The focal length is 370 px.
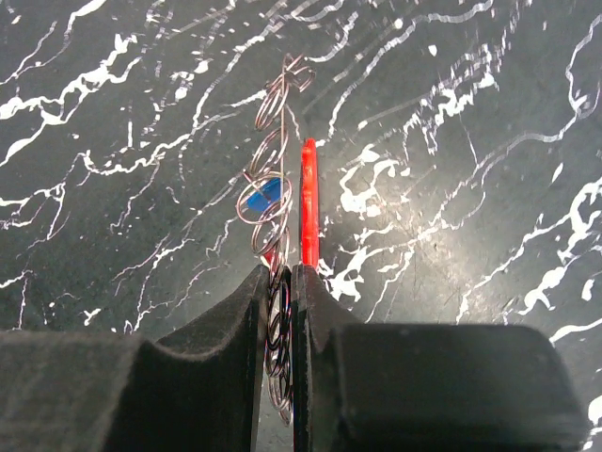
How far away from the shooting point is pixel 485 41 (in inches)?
8.59

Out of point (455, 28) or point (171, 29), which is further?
point (171, 29)

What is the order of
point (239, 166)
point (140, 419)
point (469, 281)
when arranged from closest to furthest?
point (140, 419), point (469, 281), point (239, 166)

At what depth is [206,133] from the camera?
242 mm

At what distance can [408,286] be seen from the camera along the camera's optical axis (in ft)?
0.733

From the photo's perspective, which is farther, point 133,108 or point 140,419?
point 133,108

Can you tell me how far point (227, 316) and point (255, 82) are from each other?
0.189m

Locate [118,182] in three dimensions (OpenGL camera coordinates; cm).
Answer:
(-12.5, 3.2, -25.1)

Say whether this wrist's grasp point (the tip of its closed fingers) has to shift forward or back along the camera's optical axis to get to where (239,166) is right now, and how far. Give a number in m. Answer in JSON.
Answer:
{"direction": "forward", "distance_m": 0.090}

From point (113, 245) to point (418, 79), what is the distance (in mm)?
225

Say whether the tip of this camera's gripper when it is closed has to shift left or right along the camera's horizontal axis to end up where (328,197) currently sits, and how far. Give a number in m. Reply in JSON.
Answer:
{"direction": "right", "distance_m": 0.025}

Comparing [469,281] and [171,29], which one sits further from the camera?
[171,29]

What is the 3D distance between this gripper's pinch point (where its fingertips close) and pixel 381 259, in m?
0.095

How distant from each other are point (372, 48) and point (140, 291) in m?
0.217

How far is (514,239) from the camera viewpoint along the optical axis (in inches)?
8.47

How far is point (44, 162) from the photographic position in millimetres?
259

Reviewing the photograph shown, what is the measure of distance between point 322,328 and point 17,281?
27.6 centimetres

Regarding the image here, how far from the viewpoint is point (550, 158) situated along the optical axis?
0.213 metres

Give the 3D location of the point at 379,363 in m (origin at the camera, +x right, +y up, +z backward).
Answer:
(0.007, -0.012, -0.032)

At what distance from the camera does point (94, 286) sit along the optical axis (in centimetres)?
25.3

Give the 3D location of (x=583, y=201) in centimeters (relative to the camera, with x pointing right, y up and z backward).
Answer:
(16.2, 1.6, -21.0)

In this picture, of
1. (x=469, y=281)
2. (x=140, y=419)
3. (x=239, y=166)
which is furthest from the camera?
(x=239, y=166)

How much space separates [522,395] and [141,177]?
25.7 centimetres

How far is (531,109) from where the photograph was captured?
0.214m

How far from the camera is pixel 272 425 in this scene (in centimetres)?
23.5

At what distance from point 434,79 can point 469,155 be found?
51mm

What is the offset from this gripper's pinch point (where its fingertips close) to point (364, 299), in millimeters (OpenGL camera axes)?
(47, -26, -78)
